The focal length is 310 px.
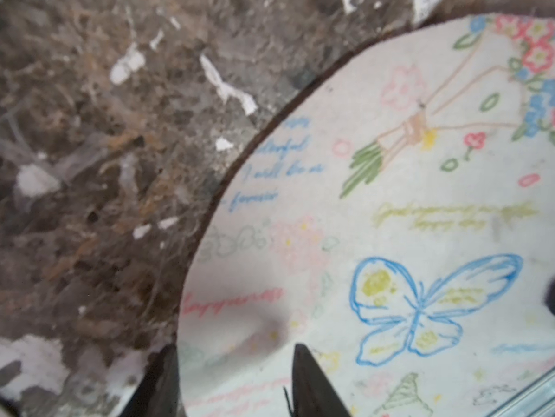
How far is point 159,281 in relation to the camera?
8.3 cm

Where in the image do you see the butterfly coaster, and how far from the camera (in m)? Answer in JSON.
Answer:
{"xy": [425, 219], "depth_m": 0.105}

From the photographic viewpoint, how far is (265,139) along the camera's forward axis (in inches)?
3.00

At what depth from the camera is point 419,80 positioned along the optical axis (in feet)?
0.274

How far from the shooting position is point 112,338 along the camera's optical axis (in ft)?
0.278

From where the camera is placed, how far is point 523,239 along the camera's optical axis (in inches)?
4.98

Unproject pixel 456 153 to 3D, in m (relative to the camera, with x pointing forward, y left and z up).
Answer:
(0.098, -0.051, 0.015)

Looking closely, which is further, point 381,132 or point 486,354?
point 486,354

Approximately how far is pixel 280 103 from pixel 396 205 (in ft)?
0.155

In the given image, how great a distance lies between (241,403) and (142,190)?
0.267ft

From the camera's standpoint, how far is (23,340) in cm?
7.5

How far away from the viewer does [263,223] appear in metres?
0.085

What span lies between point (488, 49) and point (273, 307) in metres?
0.089

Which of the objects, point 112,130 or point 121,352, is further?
point 121,352

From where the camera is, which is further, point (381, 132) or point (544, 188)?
point (544, 188)

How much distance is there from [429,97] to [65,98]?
88mm

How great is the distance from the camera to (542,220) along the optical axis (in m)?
0.125

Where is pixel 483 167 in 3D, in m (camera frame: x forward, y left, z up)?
(0.104, -0.062, 0.012)
